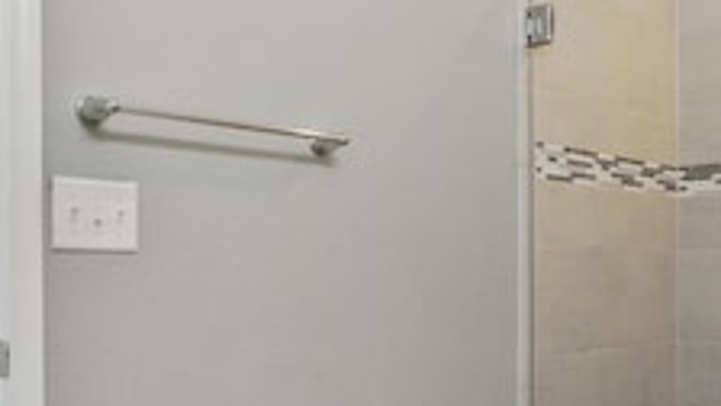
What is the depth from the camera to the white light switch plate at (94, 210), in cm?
166.5
